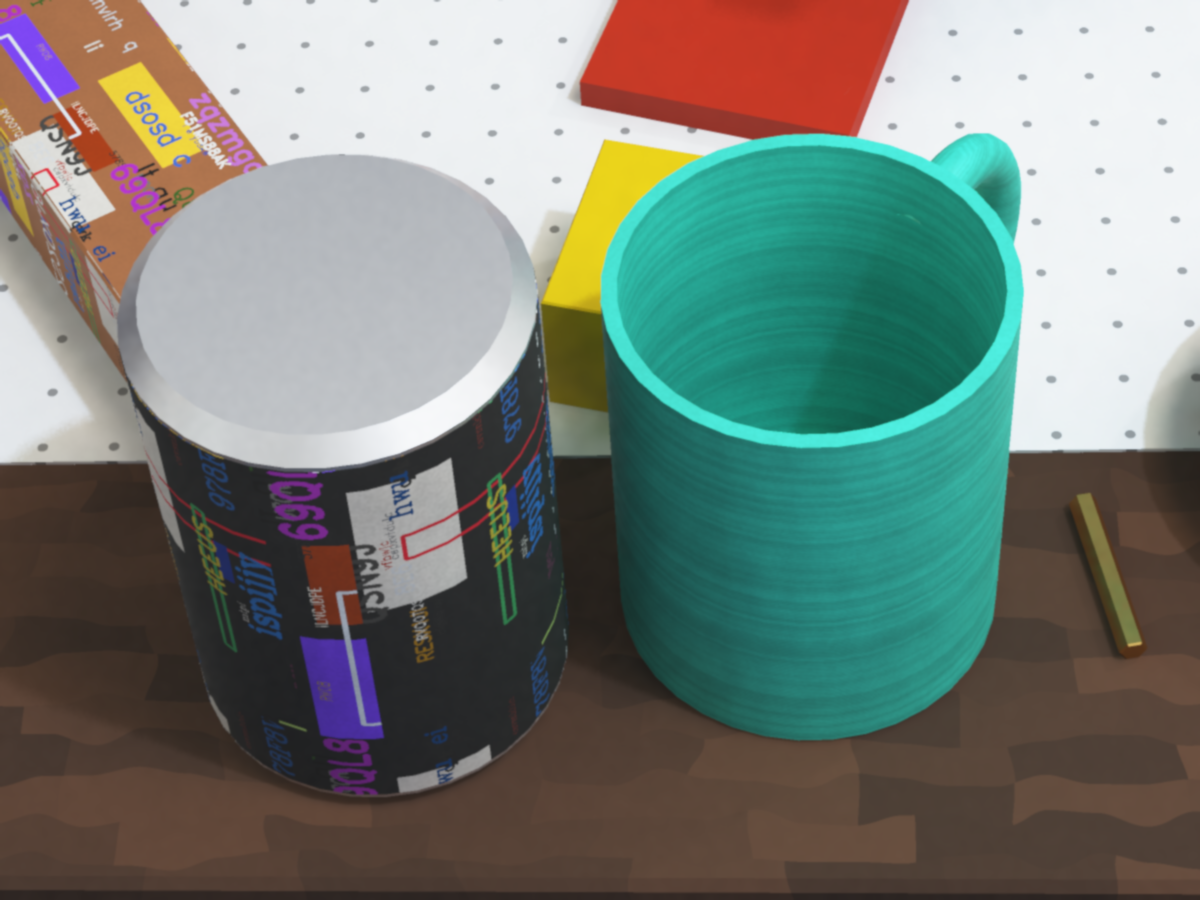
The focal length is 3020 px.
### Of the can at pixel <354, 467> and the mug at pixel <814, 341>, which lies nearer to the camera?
the can

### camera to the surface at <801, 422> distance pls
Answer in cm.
63.3 cm

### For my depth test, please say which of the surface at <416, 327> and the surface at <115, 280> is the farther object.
the surface at <115, 280>

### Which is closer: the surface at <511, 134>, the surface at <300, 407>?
the surface at <300, 407>

